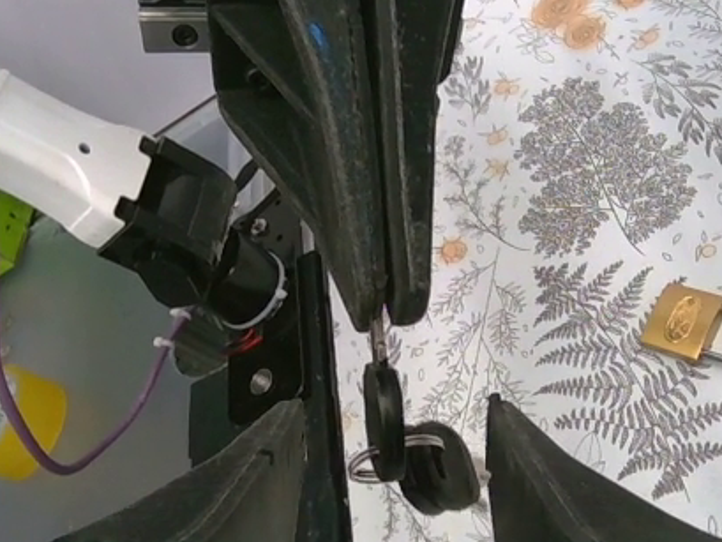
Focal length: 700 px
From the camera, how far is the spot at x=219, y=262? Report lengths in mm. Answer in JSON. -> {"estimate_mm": 490}
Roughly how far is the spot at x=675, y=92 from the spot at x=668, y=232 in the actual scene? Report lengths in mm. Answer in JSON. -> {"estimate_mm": 103}
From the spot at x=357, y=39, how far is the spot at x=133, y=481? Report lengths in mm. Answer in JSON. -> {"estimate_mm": 493}
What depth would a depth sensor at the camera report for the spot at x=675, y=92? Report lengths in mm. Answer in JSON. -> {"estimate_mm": 428}
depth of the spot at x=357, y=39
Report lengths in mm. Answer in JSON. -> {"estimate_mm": 122}
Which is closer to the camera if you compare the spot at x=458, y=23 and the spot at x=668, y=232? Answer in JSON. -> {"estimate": "spot at x=458, y=23"}
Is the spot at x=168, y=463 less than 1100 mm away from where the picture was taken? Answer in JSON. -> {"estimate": true}
